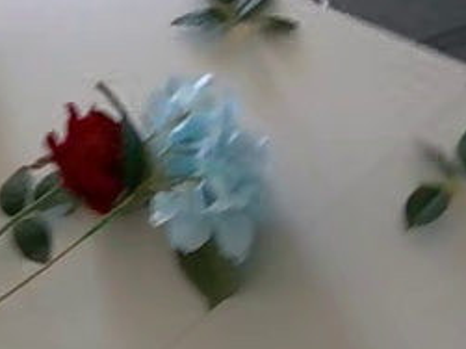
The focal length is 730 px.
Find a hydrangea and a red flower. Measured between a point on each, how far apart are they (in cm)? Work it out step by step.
Hydrangea: pixel (207, 175), depth ~ 51.5 cm
Red flower: pixel (91, 158), depth ~ 58.6 cm
Offset across the image ~ 9.1 cm
Depth offset = 58.6 - 51.5 = 7.1 cm
Distance = sqrt(offset across the image**2 + depth offset**2) = sqrt(9.1**2 + 7.1**2) = 11.5 cm
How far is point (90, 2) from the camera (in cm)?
82.5
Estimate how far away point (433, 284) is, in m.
0.499
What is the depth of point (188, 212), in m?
0.514
